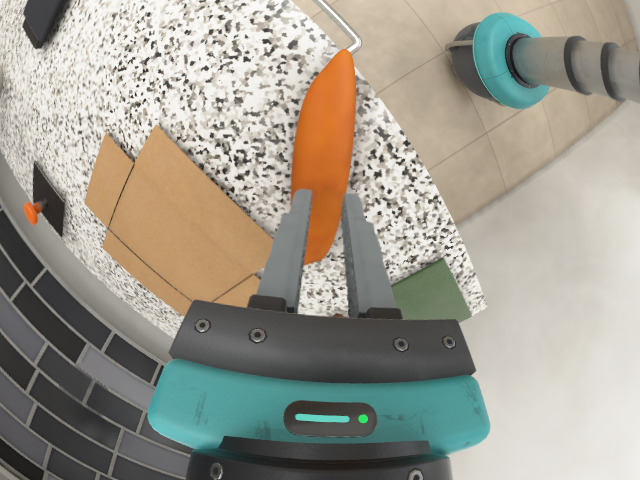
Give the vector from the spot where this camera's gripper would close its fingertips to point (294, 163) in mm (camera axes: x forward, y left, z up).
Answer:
(27, 26, 37)

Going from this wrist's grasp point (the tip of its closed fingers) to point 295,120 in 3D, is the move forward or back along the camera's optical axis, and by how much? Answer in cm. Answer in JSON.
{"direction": "forward", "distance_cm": 2.7}

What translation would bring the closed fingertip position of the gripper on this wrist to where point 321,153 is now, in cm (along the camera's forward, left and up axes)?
(1.0, 0.4, 4.0)

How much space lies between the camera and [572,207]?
0.713 m

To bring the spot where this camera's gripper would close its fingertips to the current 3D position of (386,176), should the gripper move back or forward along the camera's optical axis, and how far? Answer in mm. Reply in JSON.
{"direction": "forward", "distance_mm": 52}

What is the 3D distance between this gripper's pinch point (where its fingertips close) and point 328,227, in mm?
56

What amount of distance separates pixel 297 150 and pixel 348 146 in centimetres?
4.1

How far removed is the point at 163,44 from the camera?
143 mm

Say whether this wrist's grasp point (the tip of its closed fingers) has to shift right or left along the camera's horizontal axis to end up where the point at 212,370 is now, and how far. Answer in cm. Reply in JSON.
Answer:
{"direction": "left", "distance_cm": 2.9}

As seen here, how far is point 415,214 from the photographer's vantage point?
0.788 feet

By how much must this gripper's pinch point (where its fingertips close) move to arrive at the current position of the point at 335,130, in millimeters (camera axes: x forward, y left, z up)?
(-3, -6, 53)

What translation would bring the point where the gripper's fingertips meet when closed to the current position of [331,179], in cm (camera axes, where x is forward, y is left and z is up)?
(2.0, -0.4, 2.2)

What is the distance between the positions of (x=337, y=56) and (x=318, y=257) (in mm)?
190

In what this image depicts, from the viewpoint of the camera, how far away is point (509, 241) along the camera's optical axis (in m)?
0.927

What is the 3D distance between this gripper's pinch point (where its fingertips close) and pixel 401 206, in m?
0.105

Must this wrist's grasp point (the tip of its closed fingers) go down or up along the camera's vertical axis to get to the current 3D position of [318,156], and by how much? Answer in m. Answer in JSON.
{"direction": "up", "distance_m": 0.038}

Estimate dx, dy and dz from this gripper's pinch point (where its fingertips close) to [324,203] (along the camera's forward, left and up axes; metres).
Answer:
(0.035, 0.001, 0.005)

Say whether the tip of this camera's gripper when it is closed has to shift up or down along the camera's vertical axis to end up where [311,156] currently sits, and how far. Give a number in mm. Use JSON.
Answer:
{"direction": "up", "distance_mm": 39}

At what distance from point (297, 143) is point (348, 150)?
4.1 centimetres

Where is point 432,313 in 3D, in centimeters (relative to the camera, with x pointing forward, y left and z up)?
(32.3, -16.7, -10.9)
